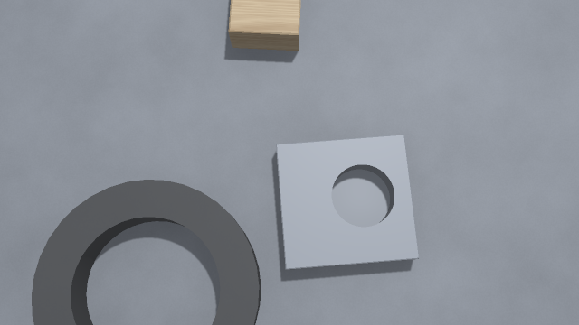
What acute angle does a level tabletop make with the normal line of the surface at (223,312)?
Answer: 90°
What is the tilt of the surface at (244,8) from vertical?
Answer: 90°
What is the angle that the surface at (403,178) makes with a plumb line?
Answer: 90°
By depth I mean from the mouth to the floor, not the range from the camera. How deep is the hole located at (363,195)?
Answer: 14 millimeters
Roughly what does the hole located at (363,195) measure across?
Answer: 34 millimeters
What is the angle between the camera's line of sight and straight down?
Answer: 11°
